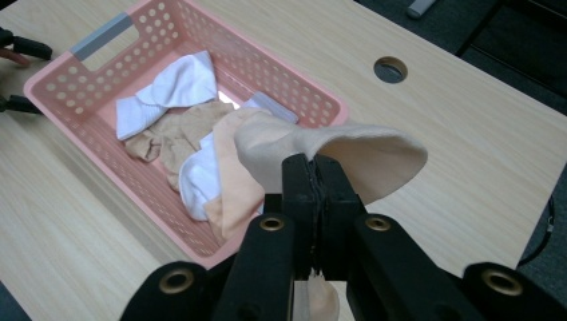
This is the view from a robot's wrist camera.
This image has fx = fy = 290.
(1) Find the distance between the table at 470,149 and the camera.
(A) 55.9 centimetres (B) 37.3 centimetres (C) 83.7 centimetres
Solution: B
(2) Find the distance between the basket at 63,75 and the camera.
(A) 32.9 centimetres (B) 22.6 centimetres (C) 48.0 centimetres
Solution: A
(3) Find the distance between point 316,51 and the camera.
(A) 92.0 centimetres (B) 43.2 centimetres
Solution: B
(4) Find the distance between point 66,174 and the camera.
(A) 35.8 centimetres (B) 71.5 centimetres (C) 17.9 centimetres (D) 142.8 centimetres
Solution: A
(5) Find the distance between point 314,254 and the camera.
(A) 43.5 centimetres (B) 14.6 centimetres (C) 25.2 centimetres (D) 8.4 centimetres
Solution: D
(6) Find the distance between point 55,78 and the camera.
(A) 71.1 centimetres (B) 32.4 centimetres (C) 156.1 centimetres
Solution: B
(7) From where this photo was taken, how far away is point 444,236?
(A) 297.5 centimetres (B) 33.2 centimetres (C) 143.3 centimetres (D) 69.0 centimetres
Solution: B
